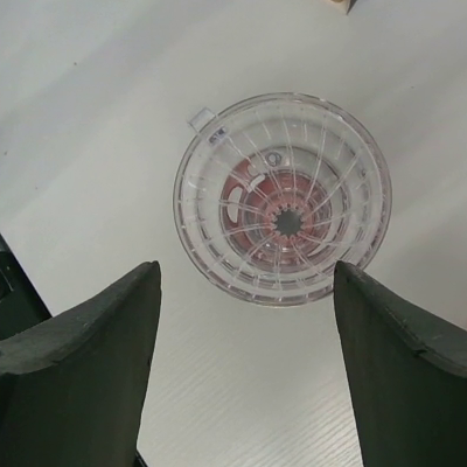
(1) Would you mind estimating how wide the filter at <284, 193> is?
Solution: That'd be about 10.5cm.
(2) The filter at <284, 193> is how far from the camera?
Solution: I'd say 28.0cm.
